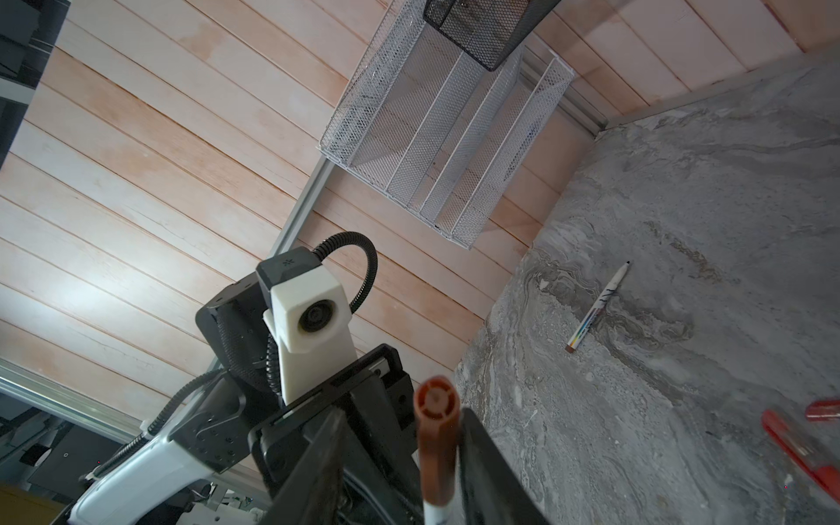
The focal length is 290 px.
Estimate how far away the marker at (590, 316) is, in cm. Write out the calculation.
True span ≈ 13.3 cm
Opposite edges: (567, 351), (629, 261)
Span in pixels = √((629 - 567)² + (351 - 261)²) = 109 px
Distance from the camera = focal length · true span / span in pixels = 290 · 13.3 / 109 = 35.4 cm
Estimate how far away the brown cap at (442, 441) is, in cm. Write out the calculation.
True span ≈ 1.1 cm
Opposite edges: (418, 441), (458, 441)
Span in pixels = 458 - 418 = 40 px
Distance from the camera = focal length · true span / span in pixels = 290 · 1.1 / 40 = 8.0 cm
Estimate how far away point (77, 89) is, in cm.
53.2
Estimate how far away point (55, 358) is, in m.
0.599
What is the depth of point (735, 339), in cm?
25.0
